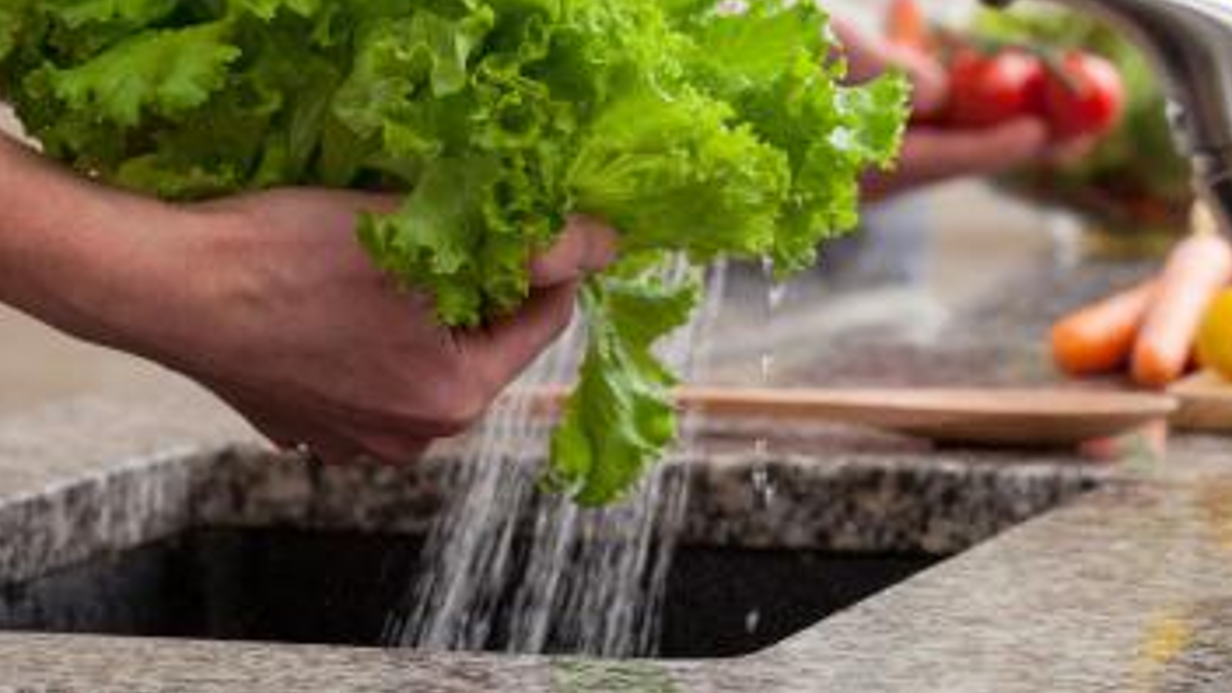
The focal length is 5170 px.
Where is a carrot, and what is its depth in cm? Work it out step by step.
Pixel: (1181, 306)
Edges: (1142, 383), (1219, 236)
Size in the image = sqrt((1219 - 1142)^2 + (383 - 236)^2) = 166 px
Physical size ≈ 6.8 cm
Distance = focal length * physical size / size in the image = 5170 * 6.8 / 166 = 211.8 cm
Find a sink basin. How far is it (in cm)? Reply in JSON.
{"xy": [383, 582], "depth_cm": 190.1}
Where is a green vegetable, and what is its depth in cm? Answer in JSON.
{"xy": [421, 64], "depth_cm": 145.7}
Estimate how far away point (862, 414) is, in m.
1.914
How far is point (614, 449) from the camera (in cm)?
155.3
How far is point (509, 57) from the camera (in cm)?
145.4
